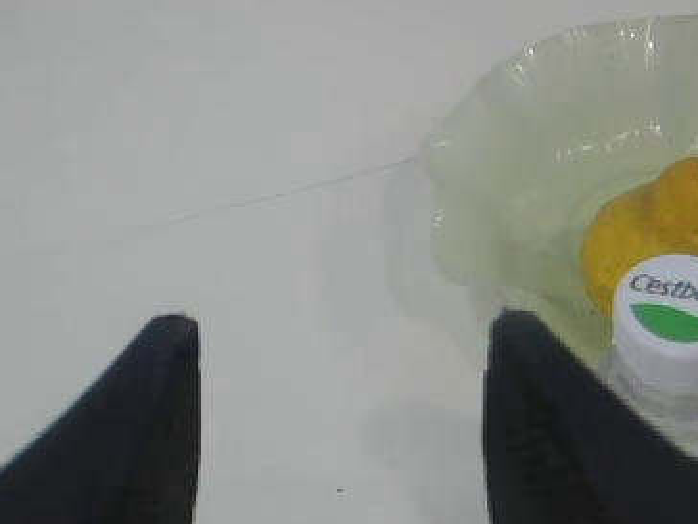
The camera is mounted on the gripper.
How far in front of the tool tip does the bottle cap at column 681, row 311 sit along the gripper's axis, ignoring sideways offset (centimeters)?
Around 9.6 centimeters forward.
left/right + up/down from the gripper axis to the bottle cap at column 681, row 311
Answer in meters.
In the gripper's own frame, pointing the fingers straight at the bottle cap at column 681, row 311 calls for a shift of 0.083 meters to the right and 0.049 meters down.
